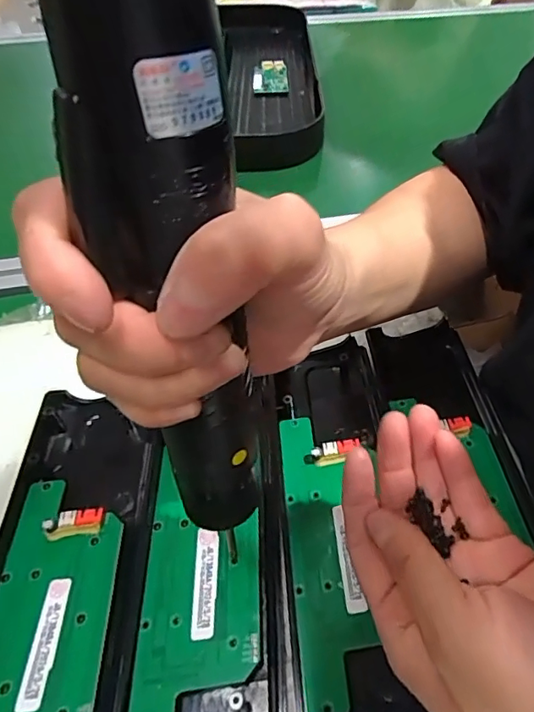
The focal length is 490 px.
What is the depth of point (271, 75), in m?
0.713
